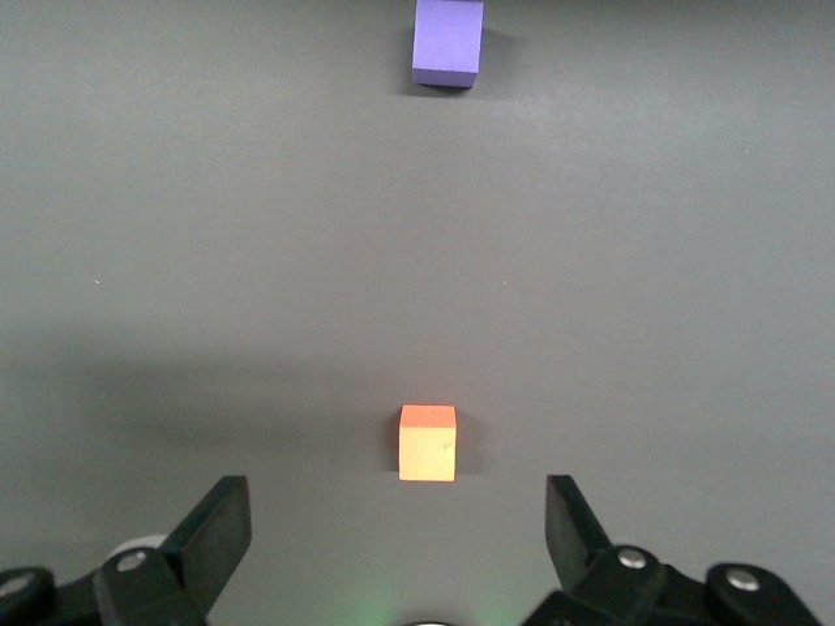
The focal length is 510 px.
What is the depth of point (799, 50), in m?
0.503
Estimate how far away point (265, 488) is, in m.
0.620
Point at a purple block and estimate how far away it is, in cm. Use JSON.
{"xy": [448, 25], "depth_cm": 45.7}
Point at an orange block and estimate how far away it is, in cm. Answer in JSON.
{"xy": [427, 427], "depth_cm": 54.0}
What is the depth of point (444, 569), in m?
0.635
